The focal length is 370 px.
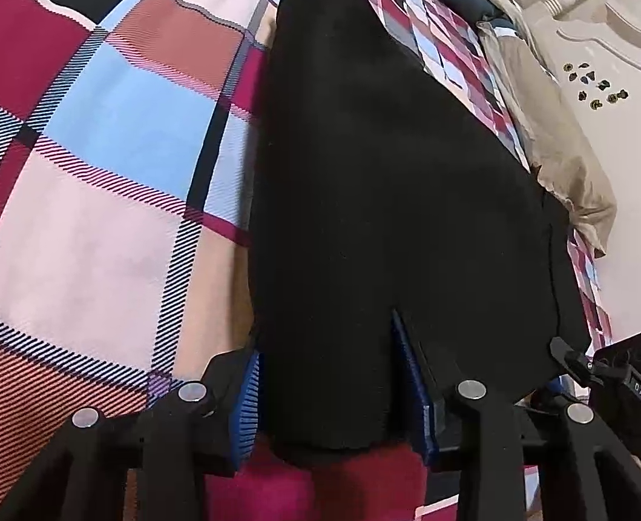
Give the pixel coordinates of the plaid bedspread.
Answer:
(47,138)

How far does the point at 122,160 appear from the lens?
11.7 cm

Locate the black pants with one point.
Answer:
(379, 184)

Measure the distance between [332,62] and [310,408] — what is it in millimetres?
128

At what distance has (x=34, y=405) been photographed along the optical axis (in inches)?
3.03

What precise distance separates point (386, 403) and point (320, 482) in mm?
66

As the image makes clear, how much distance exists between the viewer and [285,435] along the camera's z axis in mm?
91

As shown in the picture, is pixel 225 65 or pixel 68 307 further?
pixel 225 65

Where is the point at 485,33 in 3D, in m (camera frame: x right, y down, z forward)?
(0.422, -0.572, 0.752)

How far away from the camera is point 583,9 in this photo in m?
0.934

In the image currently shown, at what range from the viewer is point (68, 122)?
10.3 cm

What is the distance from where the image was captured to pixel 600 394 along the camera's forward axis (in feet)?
0.701

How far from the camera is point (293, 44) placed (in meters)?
0.139

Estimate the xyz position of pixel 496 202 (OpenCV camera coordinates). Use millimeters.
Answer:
(102, -32, 197)

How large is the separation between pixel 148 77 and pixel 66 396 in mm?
126

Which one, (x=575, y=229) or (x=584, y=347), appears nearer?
(x=584, y=347)

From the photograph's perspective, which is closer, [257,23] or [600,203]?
[257,23]

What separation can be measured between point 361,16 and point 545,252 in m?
0.204

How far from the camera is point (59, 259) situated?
3.71 inches
